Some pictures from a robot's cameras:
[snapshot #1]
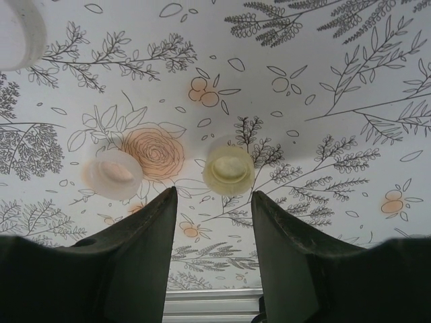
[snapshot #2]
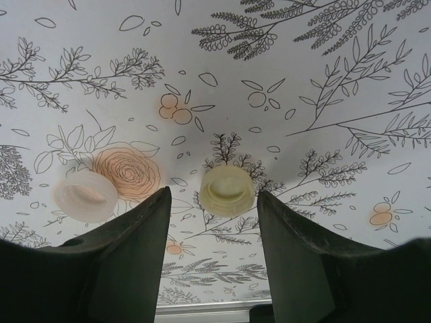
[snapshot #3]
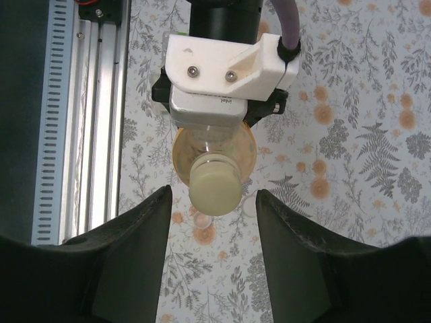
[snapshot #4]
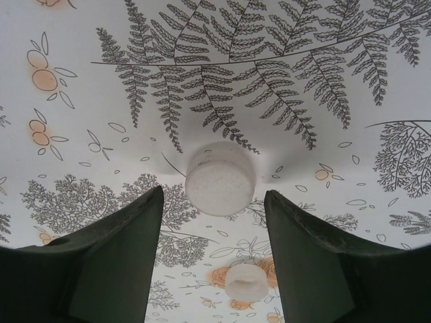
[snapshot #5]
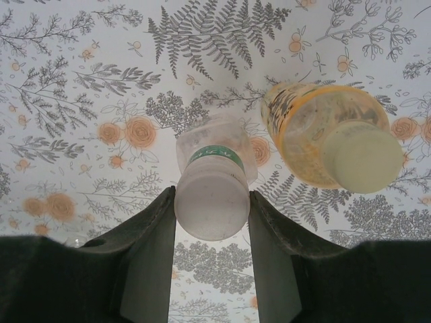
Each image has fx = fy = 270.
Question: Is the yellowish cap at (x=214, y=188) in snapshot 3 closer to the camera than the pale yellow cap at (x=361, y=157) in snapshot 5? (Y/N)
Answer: N

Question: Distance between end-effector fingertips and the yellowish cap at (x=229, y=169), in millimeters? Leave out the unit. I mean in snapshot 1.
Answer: 22

